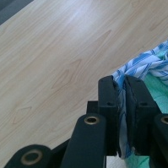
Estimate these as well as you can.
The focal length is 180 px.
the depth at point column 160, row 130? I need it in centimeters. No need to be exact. Roughly 6 cm.
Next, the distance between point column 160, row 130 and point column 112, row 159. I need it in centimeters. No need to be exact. About 16 cm.
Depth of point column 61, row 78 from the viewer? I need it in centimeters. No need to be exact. Close to 27 cm.
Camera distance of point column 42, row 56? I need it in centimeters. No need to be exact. 30 cm.
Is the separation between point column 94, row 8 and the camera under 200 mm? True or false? False
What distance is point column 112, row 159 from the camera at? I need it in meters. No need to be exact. Close to 0.20 m.
